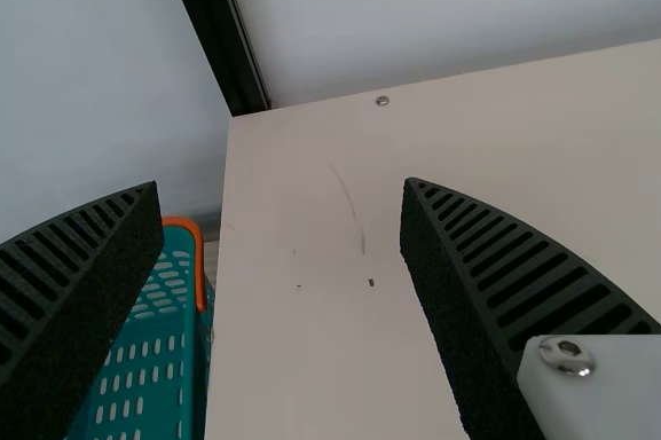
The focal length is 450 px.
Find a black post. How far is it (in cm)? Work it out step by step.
Position in the image: (210, 23)
Opposite edges: (191, 21), (236, 2)
Apparent span = sqrt((236 - 191)**2 + (21 - 2)**2) = 49 px
Real span ~ 4.5 cm
Depth = focal length * real span / apparent span = 450 * 4.5 / 49 = 41.3 cm
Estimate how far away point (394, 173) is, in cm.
41.4
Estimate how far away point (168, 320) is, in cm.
61.5
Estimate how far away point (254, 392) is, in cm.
31.8
